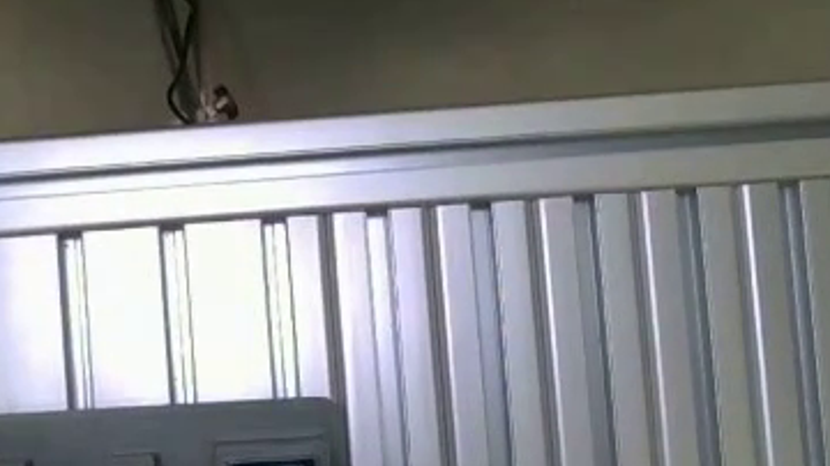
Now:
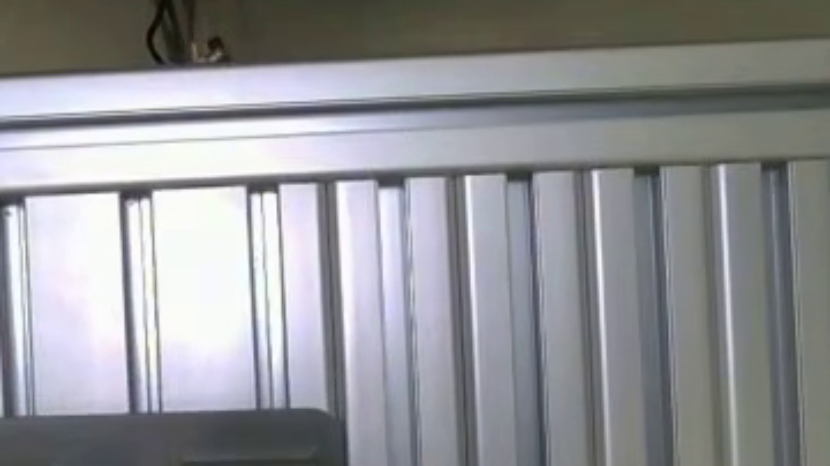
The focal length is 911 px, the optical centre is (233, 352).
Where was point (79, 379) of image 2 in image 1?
[128, 378]
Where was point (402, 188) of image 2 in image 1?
[386, 217]
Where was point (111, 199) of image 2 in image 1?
[151, 232]
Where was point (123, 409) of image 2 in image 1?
[165, 401]
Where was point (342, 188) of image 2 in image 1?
[337, 218]
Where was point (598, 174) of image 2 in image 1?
[545, 202]
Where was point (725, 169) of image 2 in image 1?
[647, 196]
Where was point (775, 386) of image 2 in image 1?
[695, 370]
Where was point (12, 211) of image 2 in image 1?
[70, 243]
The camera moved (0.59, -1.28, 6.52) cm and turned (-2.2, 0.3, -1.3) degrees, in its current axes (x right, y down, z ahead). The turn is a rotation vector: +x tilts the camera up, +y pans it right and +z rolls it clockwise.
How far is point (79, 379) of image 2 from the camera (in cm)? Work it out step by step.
In image 1: (128, 378)
Lens distortion: small
Corrected for the turn = (128, 378) rotated by (2.2, -0.3, 1.3) degrees = (123, 341)
Shift in x = 123 - 79 = 44 px
Pixels from centre = 123 - 233 = -110 px
Depth = (focal length × move right - pixels from centre × move ahead) / shift = (911 × 0.59 - (-110) × 6.52) / 44 = (537.49 - (-717.2)) / 44 = 1254.69 / 44 = 28.5 cm
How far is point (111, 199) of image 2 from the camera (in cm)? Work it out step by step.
In image 1: (151, 232)
Lens distortion: small
Corrected for the turn = (151, 232) rotated by (2.2, -0.3, 1.3) degrees = (149, 194)
Shift in x = 149 - 111 = 38 px
Pixels from centre = 149 - 233 = -84 px
Depth = (focal length × move right - pixels from centre × move ahead) / shift = (911 × 0.59 - (-84) × 6.52) / 38 = (537.49 - (-547.68)) / 38 = 1085.17 / 38 = 28.6 cm
